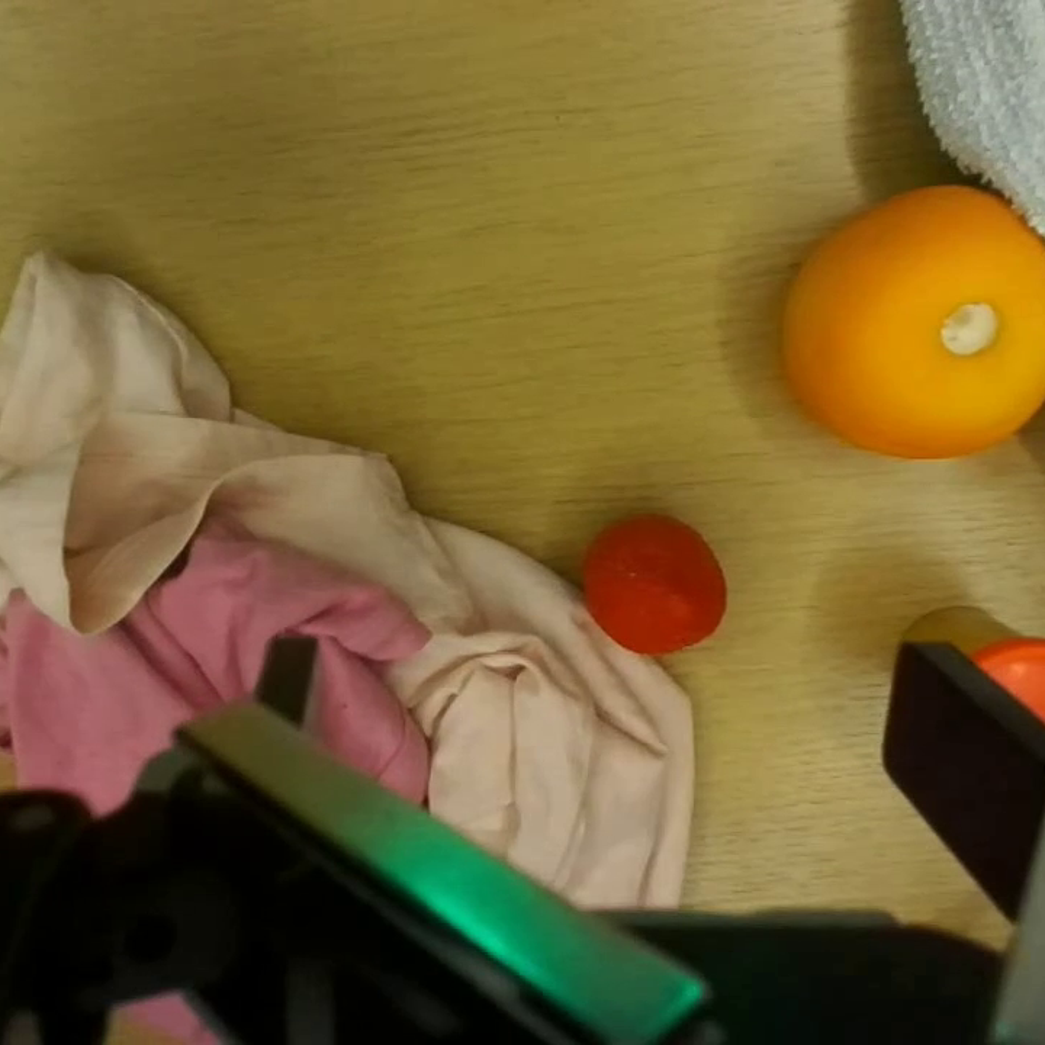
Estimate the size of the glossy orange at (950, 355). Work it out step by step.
Real size: about 7.6 cm
Opposite edges: (833, 230), (1019, 429)
Apparent size = sqrt((1019 - 833)^2 + (429 - 230)^2) = 272 px
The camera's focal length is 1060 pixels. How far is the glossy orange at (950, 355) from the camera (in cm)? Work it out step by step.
Depth = focal length * real size / apparent size = 1060 * 7.6 / 272 = 29.6 cm
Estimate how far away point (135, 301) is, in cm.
33.4
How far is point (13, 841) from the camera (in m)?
0.097
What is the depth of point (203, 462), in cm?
32.6
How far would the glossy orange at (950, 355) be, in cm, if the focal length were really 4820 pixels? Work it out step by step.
Depth = focal length * real size / apparent size = 4820 * 7.6 / 272 = 134.7 cm
